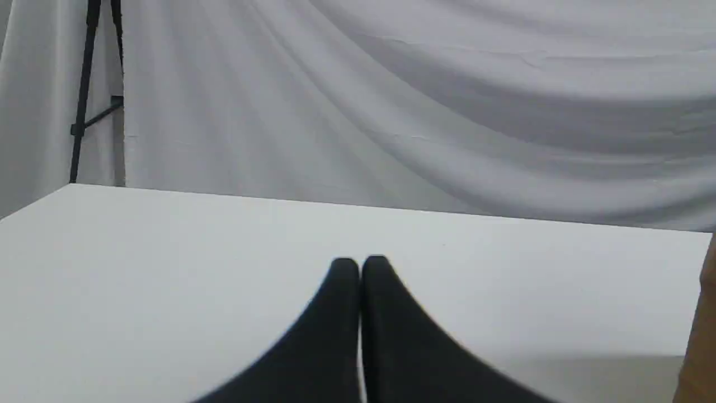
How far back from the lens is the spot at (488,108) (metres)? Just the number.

1.185

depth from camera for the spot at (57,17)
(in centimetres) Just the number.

113.8

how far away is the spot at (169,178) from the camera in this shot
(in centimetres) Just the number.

133.1

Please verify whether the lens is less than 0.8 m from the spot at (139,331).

yep

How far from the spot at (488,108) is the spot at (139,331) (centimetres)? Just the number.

94.2

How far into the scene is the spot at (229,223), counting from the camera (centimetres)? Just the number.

64.9

